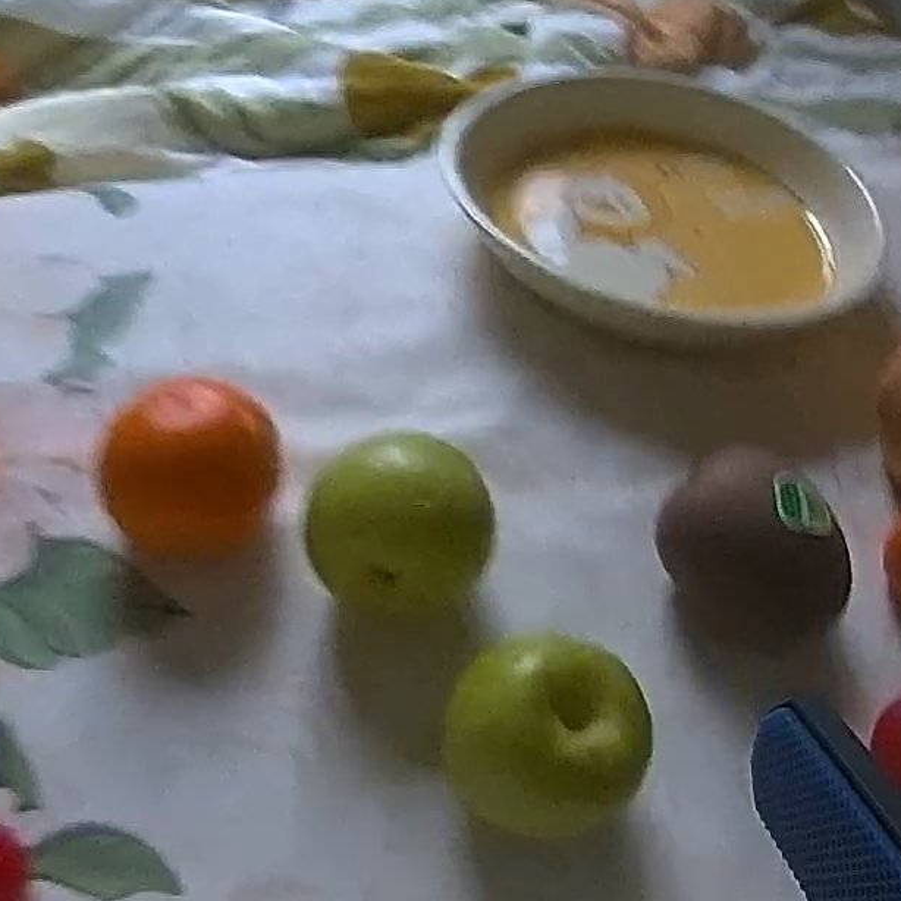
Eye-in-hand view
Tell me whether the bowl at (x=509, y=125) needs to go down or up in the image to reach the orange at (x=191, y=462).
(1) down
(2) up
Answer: (1) down
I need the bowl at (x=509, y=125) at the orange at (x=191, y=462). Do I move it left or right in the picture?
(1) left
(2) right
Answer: (1) left
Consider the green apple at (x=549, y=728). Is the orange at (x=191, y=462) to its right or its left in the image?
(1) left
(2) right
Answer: (1) left
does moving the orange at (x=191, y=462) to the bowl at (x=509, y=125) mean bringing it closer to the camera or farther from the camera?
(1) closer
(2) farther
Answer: (2) farther
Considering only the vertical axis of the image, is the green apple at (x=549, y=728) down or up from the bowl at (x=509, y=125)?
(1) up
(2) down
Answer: (2) down
